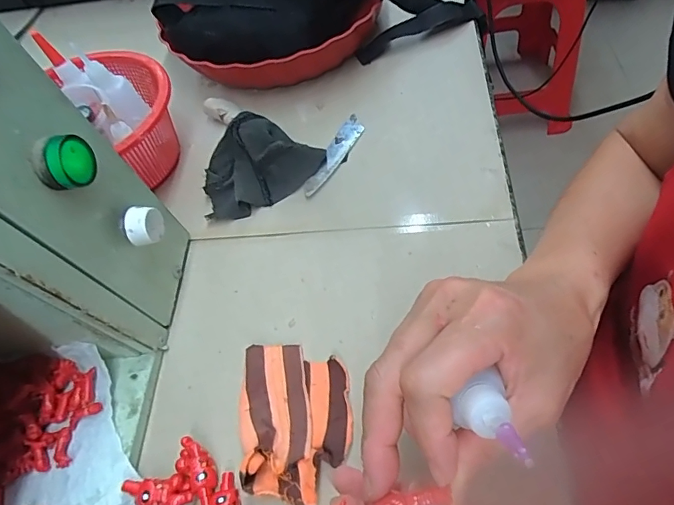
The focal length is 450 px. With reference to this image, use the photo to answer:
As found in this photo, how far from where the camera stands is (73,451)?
0.999ft

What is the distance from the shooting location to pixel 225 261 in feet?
1.244

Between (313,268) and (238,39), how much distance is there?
0.250m

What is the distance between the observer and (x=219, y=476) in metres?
0.293

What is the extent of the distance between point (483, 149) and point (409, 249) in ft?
0.400

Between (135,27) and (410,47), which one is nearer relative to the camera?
(410,47)

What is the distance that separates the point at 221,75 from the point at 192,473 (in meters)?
0.352

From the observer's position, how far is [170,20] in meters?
0.456

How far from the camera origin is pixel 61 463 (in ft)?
0.979

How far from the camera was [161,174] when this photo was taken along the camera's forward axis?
0.432 metres

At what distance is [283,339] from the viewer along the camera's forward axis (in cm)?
33.7

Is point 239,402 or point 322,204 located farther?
point 322,204

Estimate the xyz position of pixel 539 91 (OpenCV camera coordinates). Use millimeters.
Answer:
(517, -410, 1099)

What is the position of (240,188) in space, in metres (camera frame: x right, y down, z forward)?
(-0.083, -0.057, 0.411)

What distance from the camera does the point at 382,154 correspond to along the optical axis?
1.351 ft

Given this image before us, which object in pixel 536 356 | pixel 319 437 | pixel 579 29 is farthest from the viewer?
pixel 579 29

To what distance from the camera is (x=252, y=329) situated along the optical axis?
346mm

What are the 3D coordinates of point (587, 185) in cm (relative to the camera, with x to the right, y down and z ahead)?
(18.4, -4.9, 31.3)

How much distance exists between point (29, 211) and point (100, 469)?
16.6 cm

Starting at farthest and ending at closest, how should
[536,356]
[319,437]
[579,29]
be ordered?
[579,29] > [319,437] > [536,356]

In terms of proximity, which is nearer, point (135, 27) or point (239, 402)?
point (239, 402)

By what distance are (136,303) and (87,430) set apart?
8.5 cm

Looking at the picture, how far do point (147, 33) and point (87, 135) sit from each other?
38.0 centimetres
